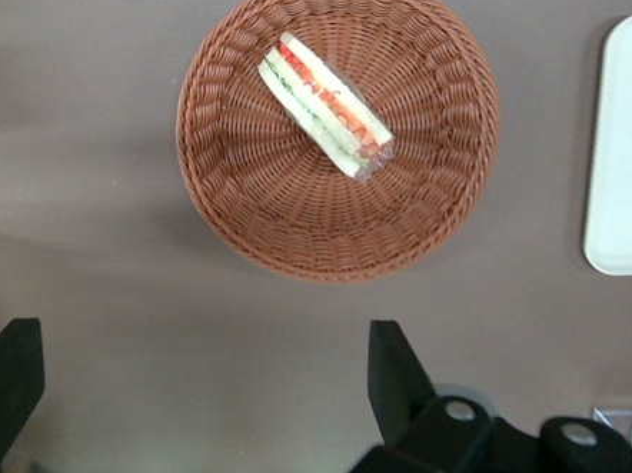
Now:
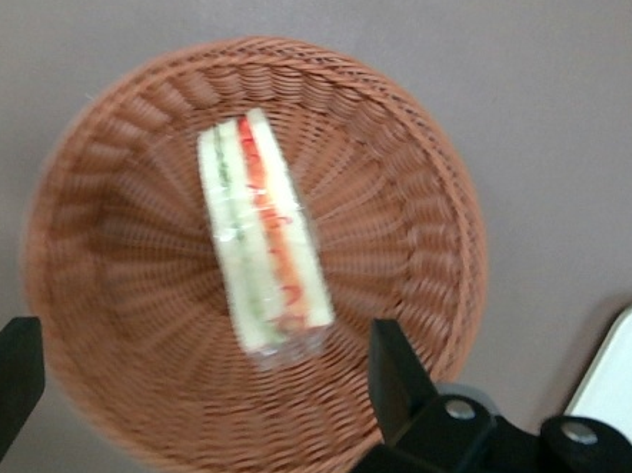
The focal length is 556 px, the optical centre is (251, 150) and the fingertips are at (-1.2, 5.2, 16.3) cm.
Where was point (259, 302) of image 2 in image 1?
[344, 146]
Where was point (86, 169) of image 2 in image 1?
[198, 126]
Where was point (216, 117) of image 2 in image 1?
[262, 51]
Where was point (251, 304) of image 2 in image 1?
[340, 149]
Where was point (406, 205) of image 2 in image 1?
[415, 41]
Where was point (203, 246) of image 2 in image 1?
[294, 137]
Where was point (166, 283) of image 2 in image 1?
[285, 172]
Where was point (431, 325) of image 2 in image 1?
[468, 112]
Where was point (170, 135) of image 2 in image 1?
[238, 78]
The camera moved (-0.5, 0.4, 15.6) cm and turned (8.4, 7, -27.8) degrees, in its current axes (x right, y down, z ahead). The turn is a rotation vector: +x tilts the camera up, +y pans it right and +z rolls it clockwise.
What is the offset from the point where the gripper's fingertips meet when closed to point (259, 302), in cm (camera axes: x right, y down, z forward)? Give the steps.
Same point in image 1: (344, 146)
Lens distortion: small
With the camera's turn undone = (344, 146) rotated by (-8.4, -7, 27.8) degrees = (250, 252)
Parallax in y = 252 - 302 = -50 px
Pixels from centre = 252 - 150 = 102 px
Depth = (focal length * move down - pixels from centre * move ahead) / parallax = (556 * 0.4 - 102 * 15.6) / (-50) = (222.4 - 1591.2) / (-50) = -1368.8 / (-50) = 27.4 cm
Right of the camera = (x - centre x) * depth / focal length = (259 - 251) * 27.4 / 556 = 0.4 cm
Down from the camera = (y - centre y) * depth / focal length = (302 - 150) * 27.4 / 556 = 7.5 cm
Offset = (right, down, depth) - fingertips = (0.4, 7.5, 27.4) - (-1.2, 5.2, 16.3) = (1.6, 2.3, 11.1) cm
Between the fingers? no
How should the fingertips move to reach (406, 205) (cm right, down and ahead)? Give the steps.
Same point in image 1: (415, 41)
Lens distortion: small
With the camera's turn undone = (415, 41) rotated by (-8.4, -7, 27.8) degrees = (356, 192)
Parallax in x = 356 - 406 = -50 px
Pixels from centre = 356 - 251 = 105 px
Depth = (focal length * move right - pixels from centre * move ahead) / parallax = (556 * (-0.5) - 105 * 15.6) / (-50) = (-278 - 1638) / (-50) = -1916 / (-50) = 38.3 cm
Right of the camera = (x - centre x) * depth / focal length = (406 - 251) * 38.3 / 556 = 10.7 cm
Down from the camera = (y - centre y) * depth / focal length = (205 - 150) * 38.3 / 556 = 3.8 cm
Offset = (right, down, depth) - fingertips = (10.7, 3.8, 38.3) - (-1.2, 5.2, 16.3) = (11.9, -1.4, 22.0) cm
Between the fingers? no
